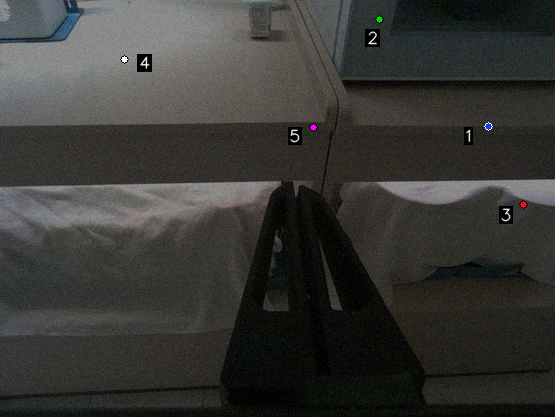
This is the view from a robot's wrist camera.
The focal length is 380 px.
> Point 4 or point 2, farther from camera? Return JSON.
{"estimate": "point 4"}
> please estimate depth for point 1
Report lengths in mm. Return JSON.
{"estimate_mm": 516}
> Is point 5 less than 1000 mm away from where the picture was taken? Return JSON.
{"estimate": true}
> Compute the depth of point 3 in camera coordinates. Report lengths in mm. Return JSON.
{"estimate_mm": 794}
